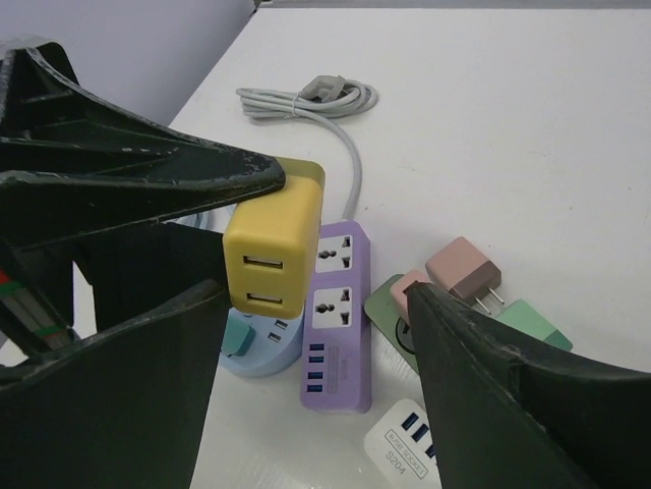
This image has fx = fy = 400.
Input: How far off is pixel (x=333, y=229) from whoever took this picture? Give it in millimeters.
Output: ~362 mm
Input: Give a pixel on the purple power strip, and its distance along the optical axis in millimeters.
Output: (x=336, y=316), 322 mm
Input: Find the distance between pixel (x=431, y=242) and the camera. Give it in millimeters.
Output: ~354 mm
